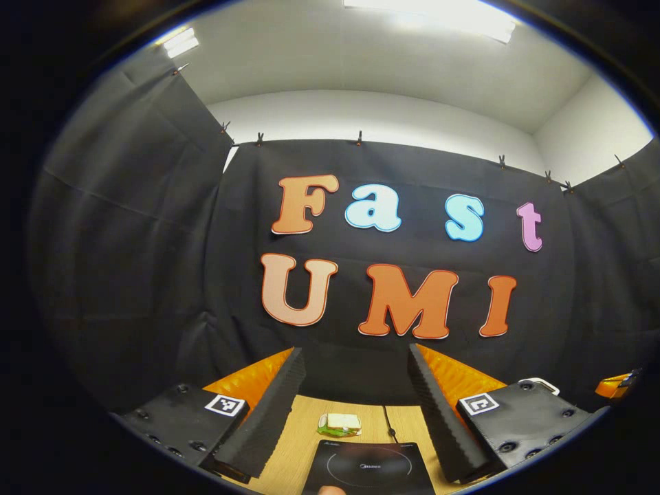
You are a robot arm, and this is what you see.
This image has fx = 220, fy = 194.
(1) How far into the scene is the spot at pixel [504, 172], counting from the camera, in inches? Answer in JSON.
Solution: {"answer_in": 29.3}
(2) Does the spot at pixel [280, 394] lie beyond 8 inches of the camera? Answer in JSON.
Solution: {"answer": false}
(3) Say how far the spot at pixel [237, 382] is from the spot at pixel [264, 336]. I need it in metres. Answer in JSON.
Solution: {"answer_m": 0.790}
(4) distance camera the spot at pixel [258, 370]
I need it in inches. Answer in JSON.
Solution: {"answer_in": 4.7}
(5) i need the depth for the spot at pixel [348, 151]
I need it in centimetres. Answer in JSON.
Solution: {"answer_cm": 91.0}
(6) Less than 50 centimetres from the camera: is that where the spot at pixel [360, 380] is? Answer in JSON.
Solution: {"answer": false}
